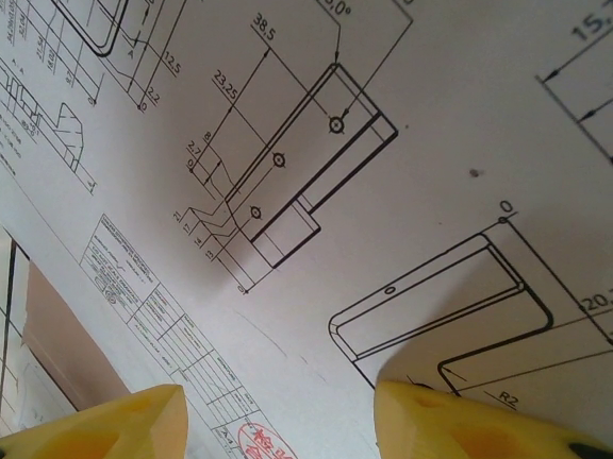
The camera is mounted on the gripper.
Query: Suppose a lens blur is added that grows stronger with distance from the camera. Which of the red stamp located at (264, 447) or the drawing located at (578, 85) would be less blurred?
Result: the drawing
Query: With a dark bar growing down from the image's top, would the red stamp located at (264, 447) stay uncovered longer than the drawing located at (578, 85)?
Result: yes
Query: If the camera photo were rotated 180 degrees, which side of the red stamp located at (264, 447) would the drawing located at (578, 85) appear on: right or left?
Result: left
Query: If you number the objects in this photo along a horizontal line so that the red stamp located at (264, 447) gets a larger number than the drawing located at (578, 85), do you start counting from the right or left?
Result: right
